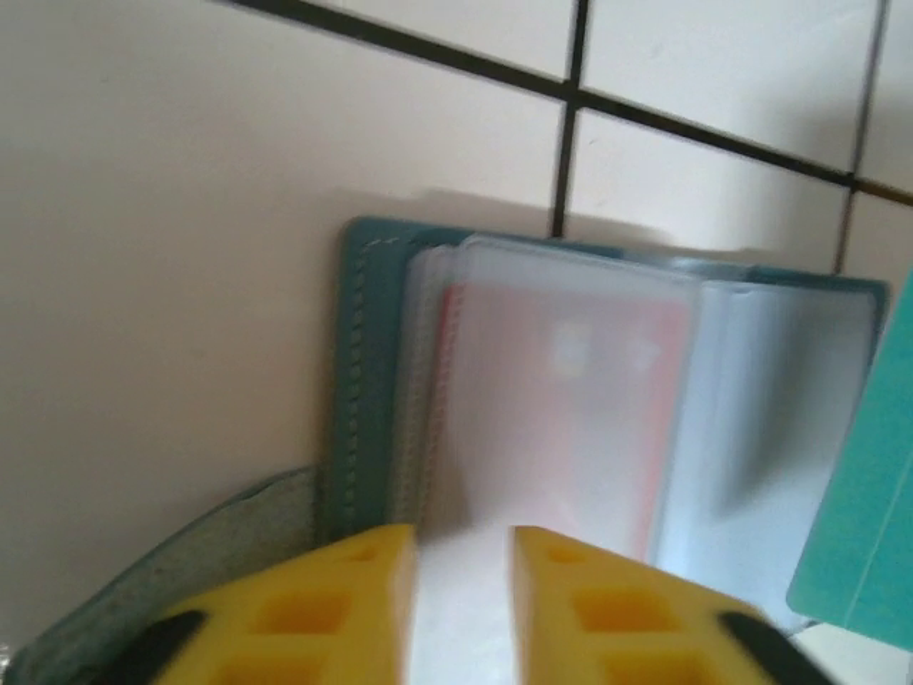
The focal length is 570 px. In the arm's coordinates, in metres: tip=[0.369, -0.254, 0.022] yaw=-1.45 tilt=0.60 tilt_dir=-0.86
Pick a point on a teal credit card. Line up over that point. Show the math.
Teal credit card: pixel (853, 574)
Spot straight below the gripper: (440, 532)
Offset right in the image ≈ 0.084 m
Offset up in the image ≈ -0.018 m
Image right, in the arm's axes = (cos(yaw), sin(yaw)) = (cos(-1.45), sin(-1.45)) = (0.121, -0.993)
Image up, in the arm's axes = (-sin(yaw), cos(yaw)) = (0.993, 0.121)
Move = offset right · image right + offset up · image up = 0.084 · (0.121, -0.993) + (-0.018) · (0.993, 0.121) = (-0.008, -0.086) m
Target = tip + move = (0.369, -0.254) + (-0.008, -0.086) = (0.361, -0.340) m
Distance to move = √((-0.008)² + (-0.086)²) = 0.086 m
Lined up before the move (within 0.02 m)? 0.086 ≥ 0.02, so no
